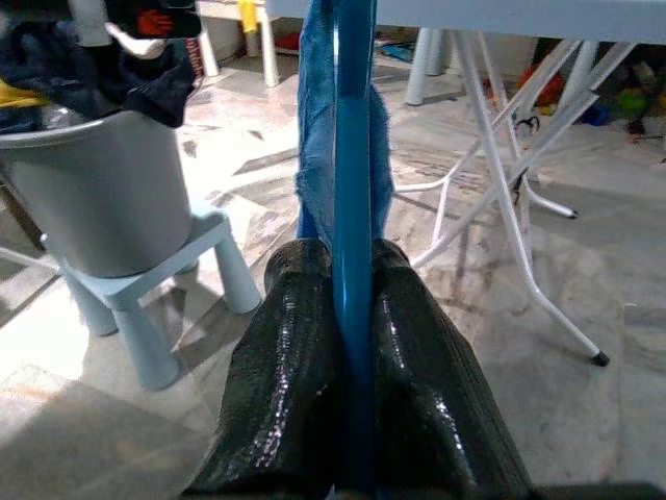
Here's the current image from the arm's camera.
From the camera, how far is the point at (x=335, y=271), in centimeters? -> 6.9 centimeters
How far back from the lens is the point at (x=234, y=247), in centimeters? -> 96.9 centimeters
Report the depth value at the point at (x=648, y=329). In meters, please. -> 0.991 meters
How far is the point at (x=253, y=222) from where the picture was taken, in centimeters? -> 132.8 centimeters
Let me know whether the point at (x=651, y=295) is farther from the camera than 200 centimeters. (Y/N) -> N
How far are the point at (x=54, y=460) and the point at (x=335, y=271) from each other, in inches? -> 39.9 inches
